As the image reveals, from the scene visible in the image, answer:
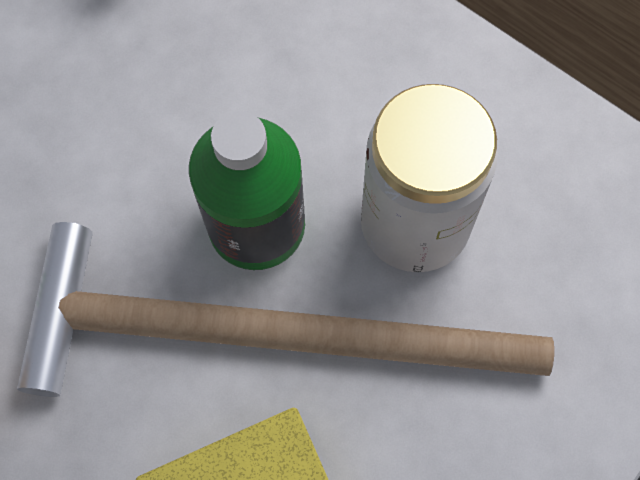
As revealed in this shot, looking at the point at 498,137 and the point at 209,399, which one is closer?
the point at 209,399

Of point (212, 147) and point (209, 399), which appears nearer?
point (212, 147)

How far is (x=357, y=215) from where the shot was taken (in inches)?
25.44

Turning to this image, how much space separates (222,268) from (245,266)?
0.017 m

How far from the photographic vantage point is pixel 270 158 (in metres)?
0.536

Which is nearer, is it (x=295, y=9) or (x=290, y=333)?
(x=290, y=333)

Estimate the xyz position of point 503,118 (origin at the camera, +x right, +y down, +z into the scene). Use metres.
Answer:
(0.130, -0.086, 0.671)

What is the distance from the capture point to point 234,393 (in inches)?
23.81

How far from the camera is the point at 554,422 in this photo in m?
0.596

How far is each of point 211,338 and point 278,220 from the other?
0.092 m

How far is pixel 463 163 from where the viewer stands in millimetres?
516

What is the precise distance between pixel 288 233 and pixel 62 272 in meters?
0.148

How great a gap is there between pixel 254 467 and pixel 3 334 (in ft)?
0.633

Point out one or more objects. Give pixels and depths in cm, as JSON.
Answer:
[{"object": "hammer", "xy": [241, 327], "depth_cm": 59.4}]

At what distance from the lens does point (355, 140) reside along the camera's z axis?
66.6 cm

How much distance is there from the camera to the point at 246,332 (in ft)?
1.949

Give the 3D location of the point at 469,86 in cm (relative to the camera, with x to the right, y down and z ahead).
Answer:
(10.8, -11.0, 68.0)

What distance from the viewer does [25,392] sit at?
1.964ft
